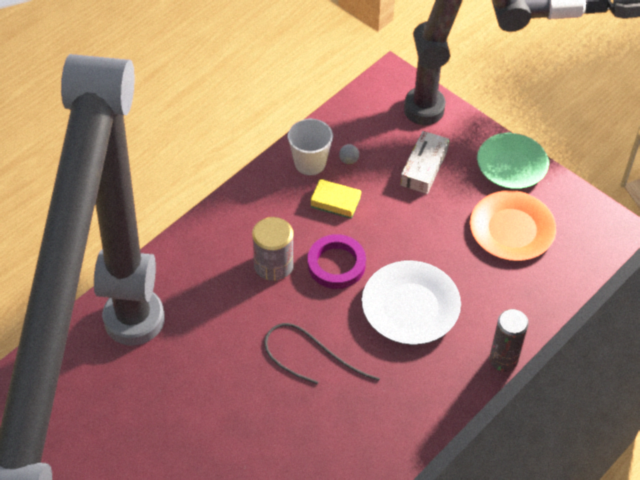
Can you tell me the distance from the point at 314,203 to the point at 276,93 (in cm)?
123.5

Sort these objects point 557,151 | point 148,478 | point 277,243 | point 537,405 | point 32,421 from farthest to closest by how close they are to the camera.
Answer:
1. point 557,151
2. point 277,243
3. point 148,478
4. point 537,405
5. point 32,421

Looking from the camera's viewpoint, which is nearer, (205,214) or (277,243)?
(277,243)

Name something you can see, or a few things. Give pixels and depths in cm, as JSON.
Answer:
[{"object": "ball", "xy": [349, 154], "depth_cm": 250.6}]

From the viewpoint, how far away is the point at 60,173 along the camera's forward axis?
1.809 m

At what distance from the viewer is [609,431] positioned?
2.609 meters

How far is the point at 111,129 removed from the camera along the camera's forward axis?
6.254 ft

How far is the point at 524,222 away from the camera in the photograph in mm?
2451

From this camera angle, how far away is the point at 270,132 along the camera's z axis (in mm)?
3549

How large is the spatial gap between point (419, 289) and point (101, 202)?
25.67 inches

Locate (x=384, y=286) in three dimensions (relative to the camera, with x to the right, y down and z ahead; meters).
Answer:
(0.121, 0.087, 2.355)

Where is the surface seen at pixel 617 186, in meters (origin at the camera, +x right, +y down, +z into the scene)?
(0.815, -0.146, 3.447)

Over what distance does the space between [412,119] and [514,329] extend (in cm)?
60.9

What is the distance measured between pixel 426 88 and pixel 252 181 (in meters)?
0.396

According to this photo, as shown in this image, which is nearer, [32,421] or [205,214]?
[32,421]

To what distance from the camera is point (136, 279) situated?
2.153m

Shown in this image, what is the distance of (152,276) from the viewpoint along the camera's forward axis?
221.1cm

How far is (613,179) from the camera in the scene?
3461mm
